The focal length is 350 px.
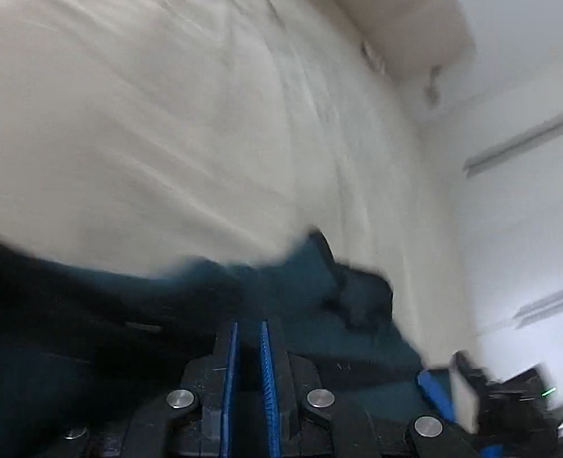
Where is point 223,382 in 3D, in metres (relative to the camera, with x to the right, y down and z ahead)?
(-0.014, 0.038, 0.082)

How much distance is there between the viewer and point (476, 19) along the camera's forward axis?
151.2cm

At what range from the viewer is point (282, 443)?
64 millimetres

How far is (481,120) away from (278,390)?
256.1cm

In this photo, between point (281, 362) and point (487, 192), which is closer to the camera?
point (281, 362)

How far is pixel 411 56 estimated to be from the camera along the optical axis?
1.681 meters

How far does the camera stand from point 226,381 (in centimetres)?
8.3

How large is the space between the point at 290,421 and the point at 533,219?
220.3cm

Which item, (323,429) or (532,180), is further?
(532,180)

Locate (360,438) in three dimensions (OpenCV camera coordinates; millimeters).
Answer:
(17, 42, 62)

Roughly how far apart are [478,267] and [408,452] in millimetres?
2141

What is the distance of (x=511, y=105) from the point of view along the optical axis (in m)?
1.947

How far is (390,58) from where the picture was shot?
1678mm

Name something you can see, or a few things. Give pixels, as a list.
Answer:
- bed [60, 73]

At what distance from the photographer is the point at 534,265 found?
161.8 cm

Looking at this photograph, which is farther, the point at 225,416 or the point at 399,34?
the point at 399,34

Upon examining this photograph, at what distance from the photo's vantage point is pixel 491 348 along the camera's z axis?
1648 millimetres
